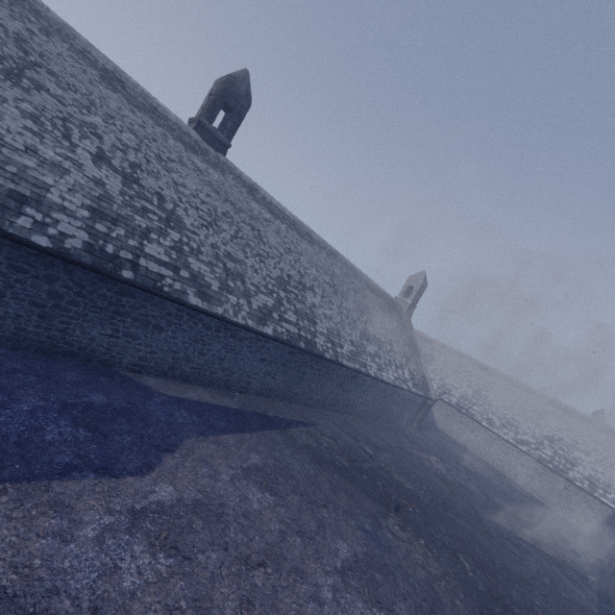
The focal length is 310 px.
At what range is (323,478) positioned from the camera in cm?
1049

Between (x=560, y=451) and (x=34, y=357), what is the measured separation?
38273mm

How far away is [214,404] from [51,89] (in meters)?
11.2

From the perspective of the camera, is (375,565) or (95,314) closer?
(375,565)

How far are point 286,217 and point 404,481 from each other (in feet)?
50.1

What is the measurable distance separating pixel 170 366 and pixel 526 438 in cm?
3346

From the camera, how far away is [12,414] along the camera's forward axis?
621cm

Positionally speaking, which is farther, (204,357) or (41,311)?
(204,357)

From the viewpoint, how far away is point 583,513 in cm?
2486

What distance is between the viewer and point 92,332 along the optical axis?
8992mm

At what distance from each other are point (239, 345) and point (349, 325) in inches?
345

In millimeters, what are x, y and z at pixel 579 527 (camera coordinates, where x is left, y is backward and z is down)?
(-21913, -24734, 17662)

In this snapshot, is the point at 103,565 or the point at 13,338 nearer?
the point at 103,565

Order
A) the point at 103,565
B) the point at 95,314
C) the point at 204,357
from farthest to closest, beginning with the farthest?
1. the point at 204,357
2. the point at 95,314
3. the point at 103,565

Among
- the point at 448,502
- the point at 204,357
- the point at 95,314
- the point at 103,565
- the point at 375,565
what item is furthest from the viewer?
the point at 448,502

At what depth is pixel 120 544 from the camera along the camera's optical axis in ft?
16.6

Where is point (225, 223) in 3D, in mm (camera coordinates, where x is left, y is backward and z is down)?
(3665, -13719, -3751)

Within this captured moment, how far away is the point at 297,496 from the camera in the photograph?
877cm

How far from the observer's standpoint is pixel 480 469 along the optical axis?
2541 cm

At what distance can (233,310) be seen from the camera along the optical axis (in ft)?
38.7

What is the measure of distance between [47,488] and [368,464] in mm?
11717

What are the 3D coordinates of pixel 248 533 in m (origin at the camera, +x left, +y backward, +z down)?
(1.27, -6.63, 4.88)

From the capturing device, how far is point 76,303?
8.48 meters
